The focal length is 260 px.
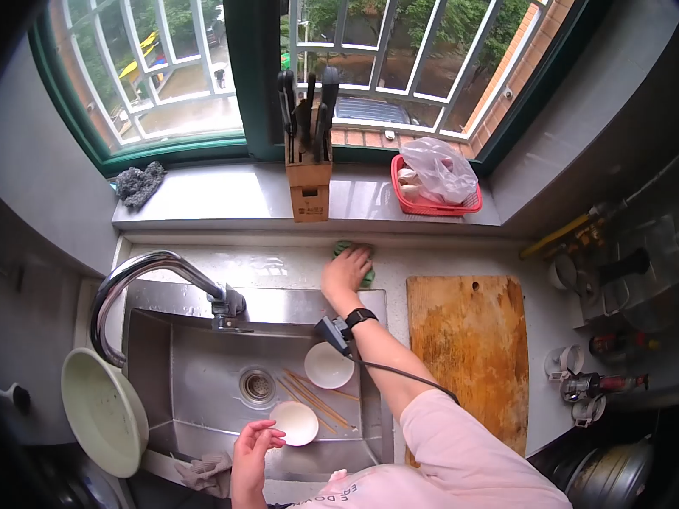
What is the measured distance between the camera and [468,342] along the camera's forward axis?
496mm

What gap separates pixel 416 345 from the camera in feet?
1.62

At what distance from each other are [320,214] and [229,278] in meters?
0.26

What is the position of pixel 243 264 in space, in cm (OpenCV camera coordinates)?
(-22.5, 2.3, 58.3)

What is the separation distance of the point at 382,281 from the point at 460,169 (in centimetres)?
30.2

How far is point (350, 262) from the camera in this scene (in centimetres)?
53.3

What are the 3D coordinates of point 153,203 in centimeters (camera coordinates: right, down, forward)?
(-45.3, -11.6, 50.3)

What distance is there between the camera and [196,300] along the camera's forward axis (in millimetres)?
530

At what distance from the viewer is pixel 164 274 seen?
537 millimetres

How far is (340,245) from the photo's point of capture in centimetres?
56.2

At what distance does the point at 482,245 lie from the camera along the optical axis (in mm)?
601

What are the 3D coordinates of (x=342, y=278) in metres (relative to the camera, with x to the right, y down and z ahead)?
(0.005, 0.045, 0.490)

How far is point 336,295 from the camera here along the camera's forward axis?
1.522 ft

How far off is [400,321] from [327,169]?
14.24 inches

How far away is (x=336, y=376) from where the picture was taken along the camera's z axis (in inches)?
26.10

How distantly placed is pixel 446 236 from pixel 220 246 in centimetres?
53.8
